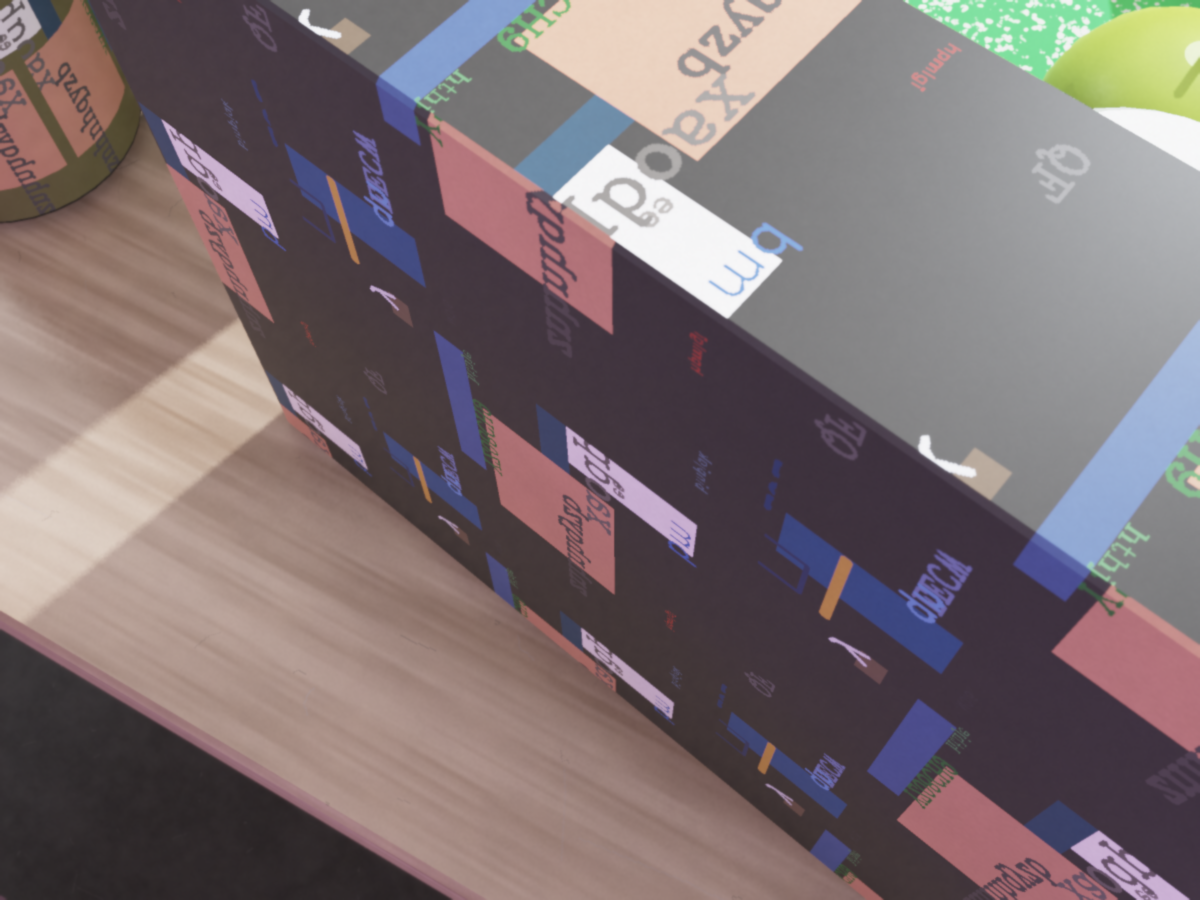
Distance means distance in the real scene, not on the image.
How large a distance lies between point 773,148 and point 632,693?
179 mm

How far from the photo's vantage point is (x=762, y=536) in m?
0.195

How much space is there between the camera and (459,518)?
1.022ft

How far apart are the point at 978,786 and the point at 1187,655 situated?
75mm

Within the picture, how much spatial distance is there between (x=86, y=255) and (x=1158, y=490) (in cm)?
32.9

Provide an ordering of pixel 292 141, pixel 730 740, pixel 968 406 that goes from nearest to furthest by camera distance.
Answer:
pixel 968 406 → pixel 292 141 → pixel 730 740

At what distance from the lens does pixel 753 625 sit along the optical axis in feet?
0.740

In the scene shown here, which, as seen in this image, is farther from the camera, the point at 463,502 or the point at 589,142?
the point at 463,502

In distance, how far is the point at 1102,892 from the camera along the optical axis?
204 millimetres

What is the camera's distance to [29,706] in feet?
3.830

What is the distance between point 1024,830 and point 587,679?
14.2cm

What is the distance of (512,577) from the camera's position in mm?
318

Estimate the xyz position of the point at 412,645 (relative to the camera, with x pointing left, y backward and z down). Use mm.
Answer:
(47, -337, 49)

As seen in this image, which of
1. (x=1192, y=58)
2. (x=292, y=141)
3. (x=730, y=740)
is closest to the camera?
(x=292, y=141)

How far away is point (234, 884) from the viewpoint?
1098mm

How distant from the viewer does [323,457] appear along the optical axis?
0.361m

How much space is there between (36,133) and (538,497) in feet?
0.672

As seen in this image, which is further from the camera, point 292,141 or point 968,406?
point 292,141

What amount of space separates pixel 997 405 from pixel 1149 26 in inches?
9.37

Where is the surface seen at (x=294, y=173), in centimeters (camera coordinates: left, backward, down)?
(5.0, -22.0, -4.5)

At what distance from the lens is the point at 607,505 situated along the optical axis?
23.2 cm

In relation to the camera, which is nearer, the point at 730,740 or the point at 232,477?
the point at 730,740

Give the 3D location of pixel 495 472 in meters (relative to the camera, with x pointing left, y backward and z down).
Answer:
(0.021, -0.265, 0.004)
